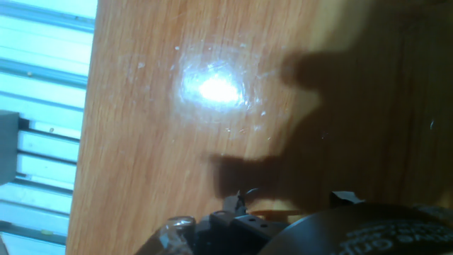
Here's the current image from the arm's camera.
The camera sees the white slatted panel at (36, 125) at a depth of 10.5 in.
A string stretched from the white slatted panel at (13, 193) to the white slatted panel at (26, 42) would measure 5.0 in.
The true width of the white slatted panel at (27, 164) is 0.6 in.
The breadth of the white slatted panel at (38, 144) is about 0.6 in.
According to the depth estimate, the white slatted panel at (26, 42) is 10.1 in from the camera.
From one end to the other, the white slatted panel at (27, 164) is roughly 2.0 in.
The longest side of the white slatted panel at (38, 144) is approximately 2.0 in.
